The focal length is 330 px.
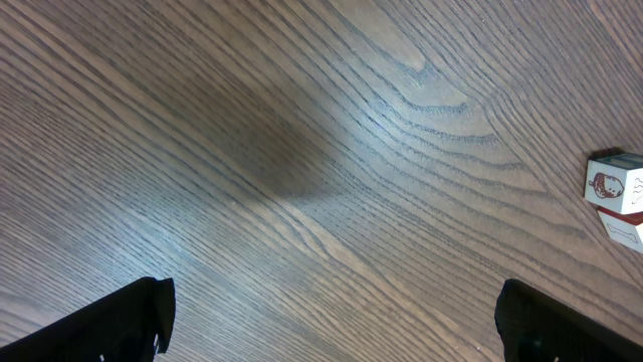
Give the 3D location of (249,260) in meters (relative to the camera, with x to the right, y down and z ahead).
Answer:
(-0.050, 0.054, 0.223)

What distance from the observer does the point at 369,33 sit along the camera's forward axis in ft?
0.618

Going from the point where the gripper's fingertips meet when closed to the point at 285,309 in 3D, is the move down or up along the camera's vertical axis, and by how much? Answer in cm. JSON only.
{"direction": "down", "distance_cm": 5.9}

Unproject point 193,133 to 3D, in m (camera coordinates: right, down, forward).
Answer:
(-0.077, -0.029, 0.194)

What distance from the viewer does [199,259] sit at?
0.720ft

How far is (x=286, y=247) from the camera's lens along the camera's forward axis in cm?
22.3

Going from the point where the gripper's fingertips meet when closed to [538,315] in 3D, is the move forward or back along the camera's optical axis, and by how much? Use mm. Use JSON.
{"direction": "back", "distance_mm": 22}

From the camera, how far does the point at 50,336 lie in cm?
6.5

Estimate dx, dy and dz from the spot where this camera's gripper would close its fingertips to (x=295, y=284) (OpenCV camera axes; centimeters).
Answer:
(-1.8, 3.9, 13.8)

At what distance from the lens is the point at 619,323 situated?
0.916 ft

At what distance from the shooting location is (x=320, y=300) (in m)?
0.239

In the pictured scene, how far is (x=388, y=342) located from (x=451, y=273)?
0.075 metres

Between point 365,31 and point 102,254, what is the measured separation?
216mm

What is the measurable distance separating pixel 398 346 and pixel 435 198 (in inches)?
4.99

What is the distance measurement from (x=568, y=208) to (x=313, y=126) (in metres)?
0.198

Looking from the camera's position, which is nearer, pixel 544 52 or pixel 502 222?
pixel 544 52

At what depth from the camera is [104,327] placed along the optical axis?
0.075 meters

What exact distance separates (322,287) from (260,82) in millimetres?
146

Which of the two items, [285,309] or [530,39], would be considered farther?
[285,309]

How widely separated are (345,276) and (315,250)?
30 mm

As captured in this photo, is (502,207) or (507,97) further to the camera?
(502,207)

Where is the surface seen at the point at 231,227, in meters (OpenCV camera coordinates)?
(-0.060, 0.030, 0.215)

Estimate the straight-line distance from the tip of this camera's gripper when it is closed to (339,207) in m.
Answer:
0.125

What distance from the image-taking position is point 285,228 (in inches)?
8.62

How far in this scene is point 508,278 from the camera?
252 mm
